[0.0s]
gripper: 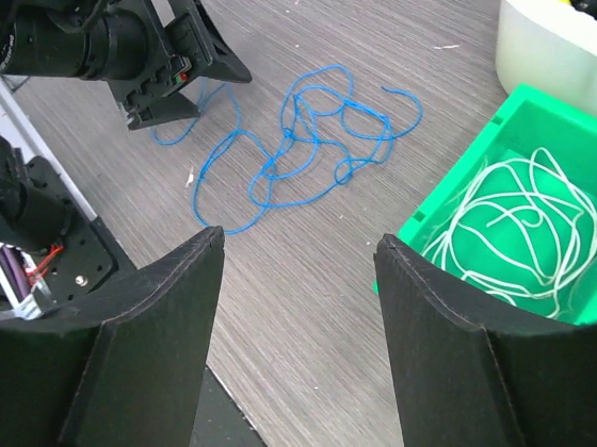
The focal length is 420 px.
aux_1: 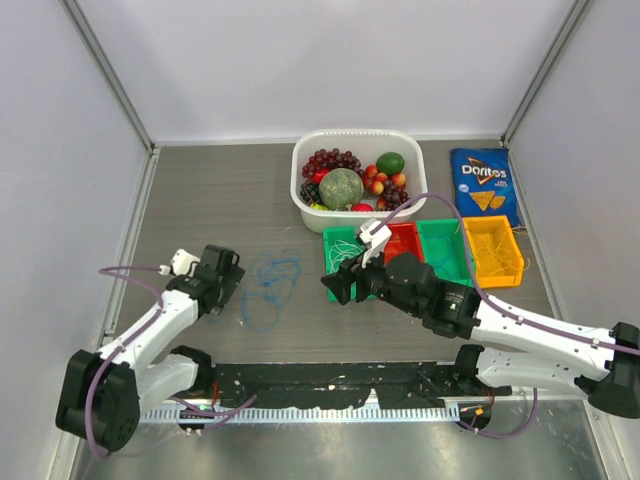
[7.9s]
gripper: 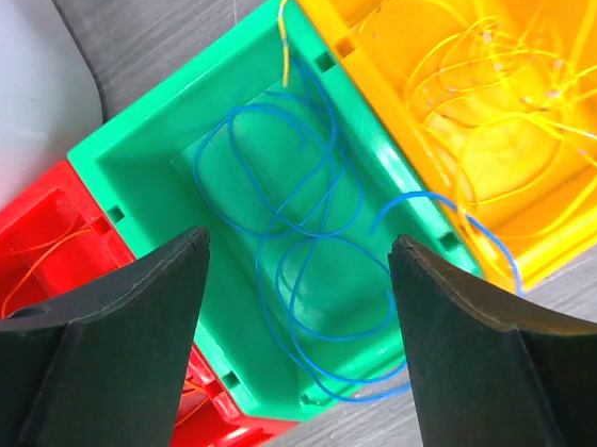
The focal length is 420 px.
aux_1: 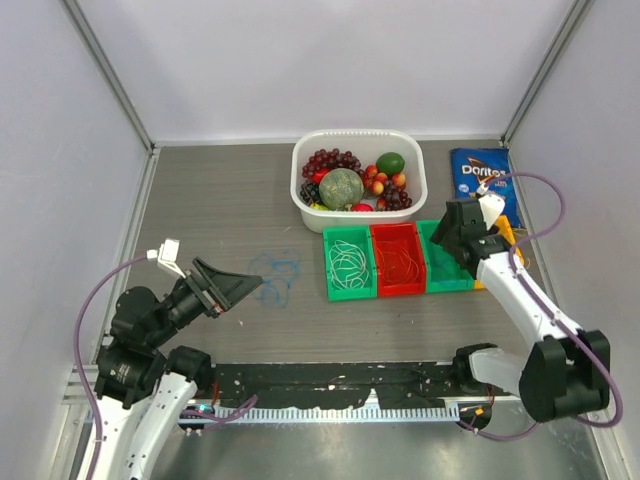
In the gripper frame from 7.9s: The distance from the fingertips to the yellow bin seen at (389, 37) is 5.7 in.
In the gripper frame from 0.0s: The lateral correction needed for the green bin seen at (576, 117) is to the right.
